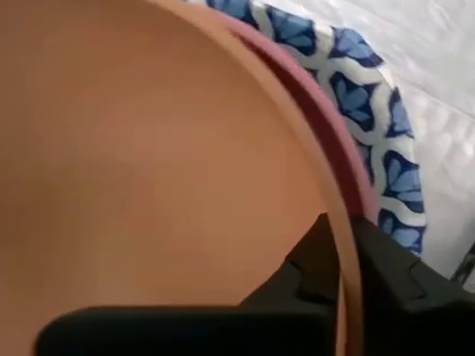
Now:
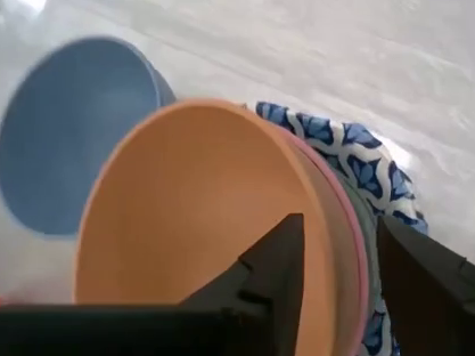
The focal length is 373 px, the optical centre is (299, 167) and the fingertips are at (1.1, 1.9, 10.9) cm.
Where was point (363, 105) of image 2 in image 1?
out of view
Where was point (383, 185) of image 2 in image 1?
[377, 117]
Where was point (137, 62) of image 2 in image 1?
out of view
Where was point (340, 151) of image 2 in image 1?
[322, 65]
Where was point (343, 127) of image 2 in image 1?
[333, 33]
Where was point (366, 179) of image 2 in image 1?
[353, 106]
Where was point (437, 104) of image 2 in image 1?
out of view
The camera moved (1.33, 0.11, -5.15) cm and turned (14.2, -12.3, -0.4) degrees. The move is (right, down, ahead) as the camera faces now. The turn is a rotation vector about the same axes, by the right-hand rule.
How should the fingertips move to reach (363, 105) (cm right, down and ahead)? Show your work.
Same point in image 1: out of view, so can't triangulate
Depth by eye: about 26.3 cm
Right of the camera = (x - centre x) * depth / focal length = (363 - 299) * 26.3 / 373 = 4.5 cm
Down from the camera = (y - centre y) * depth / focal length = (105 - 167) * 26.3 / 373 = -4.4 cm
From the fingertips = (right, down, depth) - fingertips = (4.5, -4.4, 26.3) - (1.1, 1.9, 10.9) = (3.4, -6.3, 15.4) cm
Is that point where the fingertips would close? no
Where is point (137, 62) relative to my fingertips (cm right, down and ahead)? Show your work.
Same point in image 1: out of view, so can't triangulate
Depth by eye: about 26.2 cm
Right of the camera: about -11.5 cm
Down from the camera: about -7.5 cm
From the fingertips = (right, down, depth) - fingertips = (-11.5, -7.5, 26.2) - (1.1, 1.9, 10.9) = (-12.6, -9.4, 15.3) cm
Is that point where the fingertips would close? no
